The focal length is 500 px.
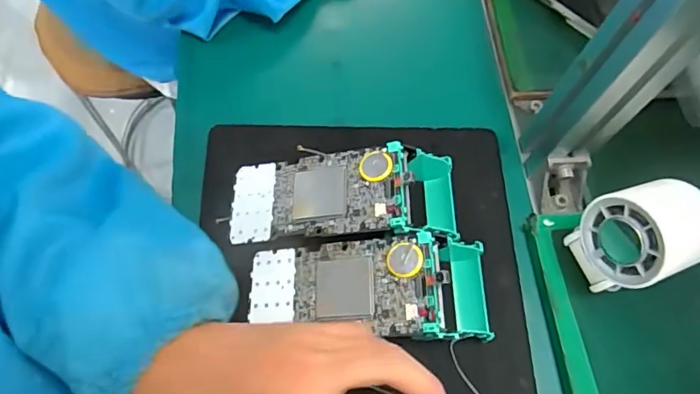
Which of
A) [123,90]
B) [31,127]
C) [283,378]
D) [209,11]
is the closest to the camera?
[283,378]

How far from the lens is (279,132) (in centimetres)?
43.4

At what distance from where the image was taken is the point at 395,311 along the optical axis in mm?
335

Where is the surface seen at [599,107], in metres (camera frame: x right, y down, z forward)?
(0.170, -0.061, 0.344)

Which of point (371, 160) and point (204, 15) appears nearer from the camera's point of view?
point (371, 160)

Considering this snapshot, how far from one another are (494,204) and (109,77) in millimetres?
637

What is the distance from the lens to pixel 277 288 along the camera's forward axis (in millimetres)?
368

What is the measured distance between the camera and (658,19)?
0.273 m

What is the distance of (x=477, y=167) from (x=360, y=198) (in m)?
0.114

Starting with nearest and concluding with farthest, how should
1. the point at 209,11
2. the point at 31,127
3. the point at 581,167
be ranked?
the point at 31,127 < the point at 581,167 < the point at 209,11

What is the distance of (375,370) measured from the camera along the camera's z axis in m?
0.237

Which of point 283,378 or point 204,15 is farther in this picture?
point 204,15

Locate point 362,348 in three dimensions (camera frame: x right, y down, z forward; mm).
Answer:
(6, 73, 245)

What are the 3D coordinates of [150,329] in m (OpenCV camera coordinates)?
(-0.099, 0.066, 0.251)

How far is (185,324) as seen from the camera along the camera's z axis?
26.5cm

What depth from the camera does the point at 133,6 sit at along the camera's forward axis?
1.481 feet

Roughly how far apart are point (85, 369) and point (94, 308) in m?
0.030

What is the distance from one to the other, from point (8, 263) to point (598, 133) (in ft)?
1.266

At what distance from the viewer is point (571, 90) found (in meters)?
0.362

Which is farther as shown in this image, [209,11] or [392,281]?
[209,11]

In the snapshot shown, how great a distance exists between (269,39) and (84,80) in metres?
0.441

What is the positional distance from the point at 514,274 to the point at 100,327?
28.8 centimetres

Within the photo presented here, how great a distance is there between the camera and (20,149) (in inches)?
12.56
